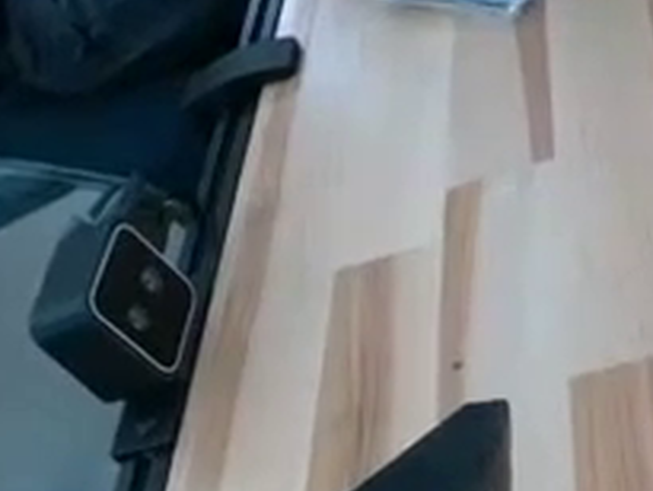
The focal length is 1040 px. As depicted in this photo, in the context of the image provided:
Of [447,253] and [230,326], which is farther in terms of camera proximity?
[230,326]

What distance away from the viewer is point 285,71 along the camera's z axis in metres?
0.502

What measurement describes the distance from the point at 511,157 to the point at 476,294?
0.216ft

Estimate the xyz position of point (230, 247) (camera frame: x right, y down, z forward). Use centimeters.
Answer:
(-3.6, 0.1, 43.5)

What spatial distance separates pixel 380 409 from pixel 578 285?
2.94 inches

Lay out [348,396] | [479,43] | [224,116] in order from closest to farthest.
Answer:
[348,396] < [479,43] < [224,116]

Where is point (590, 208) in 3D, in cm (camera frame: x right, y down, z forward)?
(9.1, -1.3, 34.6)

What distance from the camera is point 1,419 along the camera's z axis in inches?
77.25

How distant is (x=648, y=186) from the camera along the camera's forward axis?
13.39 inches

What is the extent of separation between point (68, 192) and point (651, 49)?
1138 millimetres

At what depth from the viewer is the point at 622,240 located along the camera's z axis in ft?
1.081

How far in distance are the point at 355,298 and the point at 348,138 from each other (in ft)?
0.314

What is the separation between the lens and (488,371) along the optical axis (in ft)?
1.054

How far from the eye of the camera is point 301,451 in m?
0.340

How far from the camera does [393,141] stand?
16.93 inches

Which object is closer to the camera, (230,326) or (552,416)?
(552,416)

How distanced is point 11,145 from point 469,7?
103.5cm

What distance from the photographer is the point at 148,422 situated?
0.382m

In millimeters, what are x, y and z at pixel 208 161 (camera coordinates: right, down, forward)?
(-50, -38, 490)

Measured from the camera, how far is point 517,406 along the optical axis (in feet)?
1.006

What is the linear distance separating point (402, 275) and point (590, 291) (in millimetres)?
75

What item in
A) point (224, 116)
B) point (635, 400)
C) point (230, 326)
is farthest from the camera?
point (224, 116)
